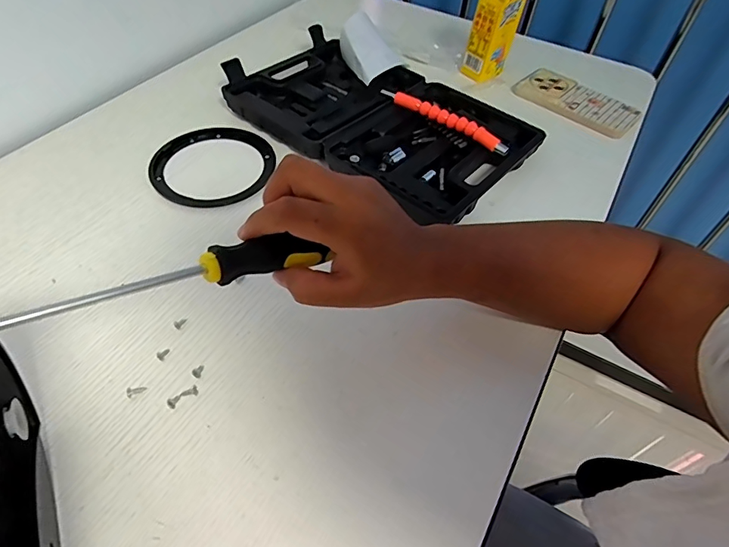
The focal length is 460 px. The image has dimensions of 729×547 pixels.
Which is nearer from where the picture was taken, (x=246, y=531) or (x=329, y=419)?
(x=246, y=531)

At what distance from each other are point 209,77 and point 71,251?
410 mm

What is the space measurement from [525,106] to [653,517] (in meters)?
0.558

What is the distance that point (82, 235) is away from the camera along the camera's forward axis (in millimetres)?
445

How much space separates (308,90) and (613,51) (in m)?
1.093

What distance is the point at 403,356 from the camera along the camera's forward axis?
1.234ft

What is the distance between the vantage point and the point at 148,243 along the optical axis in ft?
1.459

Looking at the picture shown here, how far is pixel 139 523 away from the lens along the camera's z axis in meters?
0.292

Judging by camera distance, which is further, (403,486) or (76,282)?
(76,282)

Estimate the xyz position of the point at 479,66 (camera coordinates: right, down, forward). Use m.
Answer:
(0.168, -0.302, 0.673)

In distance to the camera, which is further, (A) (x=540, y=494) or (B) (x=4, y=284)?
(A) (x=540, y=494)

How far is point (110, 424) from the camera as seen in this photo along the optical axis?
13.00 inches

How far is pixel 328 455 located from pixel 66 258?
30.4 centimetres

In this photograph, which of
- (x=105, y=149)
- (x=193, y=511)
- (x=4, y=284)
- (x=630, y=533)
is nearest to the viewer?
(x=630, y=533)

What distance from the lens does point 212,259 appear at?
250mm

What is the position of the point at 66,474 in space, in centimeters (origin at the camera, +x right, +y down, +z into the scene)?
(-19.8, 13.4, 30.7)

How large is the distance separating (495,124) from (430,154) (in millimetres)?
113

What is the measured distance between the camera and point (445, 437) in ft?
1.117

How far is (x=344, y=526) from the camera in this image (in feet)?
0.979

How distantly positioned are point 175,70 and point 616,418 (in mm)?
1365

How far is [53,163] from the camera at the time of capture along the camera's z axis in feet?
1.687

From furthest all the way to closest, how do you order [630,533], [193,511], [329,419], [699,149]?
[699,149], [329,419], [193,511], [630,533]

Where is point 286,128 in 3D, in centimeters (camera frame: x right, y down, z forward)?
(-8.8, -16.2, 51.8)
